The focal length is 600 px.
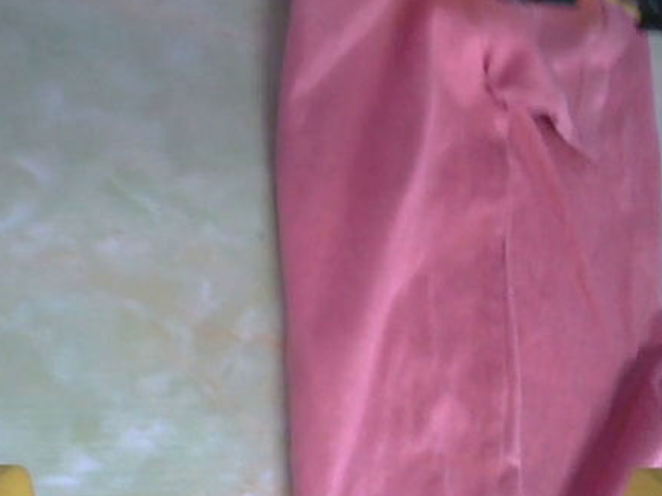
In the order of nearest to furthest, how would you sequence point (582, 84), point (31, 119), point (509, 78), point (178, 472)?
point (31, 119)
point (178, 472)
point (509, 78)
point (582, 84)

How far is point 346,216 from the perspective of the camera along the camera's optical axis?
0.794 feet

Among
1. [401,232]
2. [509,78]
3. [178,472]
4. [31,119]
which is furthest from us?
[509,78]

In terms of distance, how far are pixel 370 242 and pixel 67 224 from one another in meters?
0.12

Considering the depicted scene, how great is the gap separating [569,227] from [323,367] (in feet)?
0.51

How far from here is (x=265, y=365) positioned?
22.3 cm

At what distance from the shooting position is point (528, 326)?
0.29 meters

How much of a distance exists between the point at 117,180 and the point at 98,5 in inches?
2.23

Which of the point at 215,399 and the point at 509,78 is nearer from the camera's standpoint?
the point at 215,399

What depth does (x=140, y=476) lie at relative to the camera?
0.20 meters

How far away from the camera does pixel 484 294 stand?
0.28 meters

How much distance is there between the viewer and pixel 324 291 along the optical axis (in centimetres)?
23.6

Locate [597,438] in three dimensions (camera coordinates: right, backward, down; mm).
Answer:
(143, -317, 102)

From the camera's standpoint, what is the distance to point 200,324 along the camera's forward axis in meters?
0.21

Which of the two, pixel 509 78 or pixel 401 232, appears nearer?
pixel 401 232

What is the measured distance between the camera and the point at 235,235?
0.22m

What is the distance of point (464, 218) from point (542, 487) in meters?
0.14

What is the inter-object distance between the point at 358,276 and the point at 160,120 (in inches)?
3.82

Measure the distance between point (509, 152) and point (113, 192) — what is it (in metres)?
0.18

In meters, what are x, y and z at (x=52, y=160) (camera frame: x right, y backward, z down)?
(-0.087, -0.187, -0.027)

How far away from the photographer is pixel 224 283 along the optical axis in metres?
0.21

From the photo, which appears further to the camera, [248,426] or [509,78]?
[509,78]

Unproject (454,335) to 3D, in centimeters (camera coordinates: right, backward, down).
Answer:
(5.6, -27.0, 4.0)
